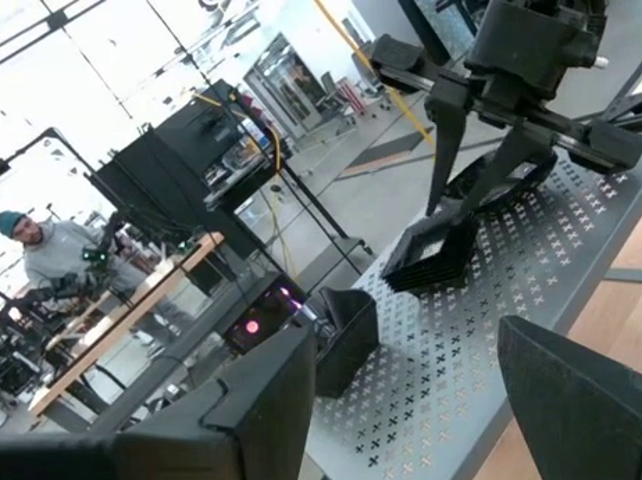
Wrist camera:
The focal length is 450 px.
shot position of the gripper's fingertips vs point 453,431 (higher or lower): higher
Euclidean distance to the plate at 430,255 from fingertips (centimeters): 22.8
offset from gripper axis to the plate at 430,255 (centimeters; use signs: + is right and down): (4.0, 5.9)
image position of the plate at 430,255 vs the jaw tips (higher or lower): higher
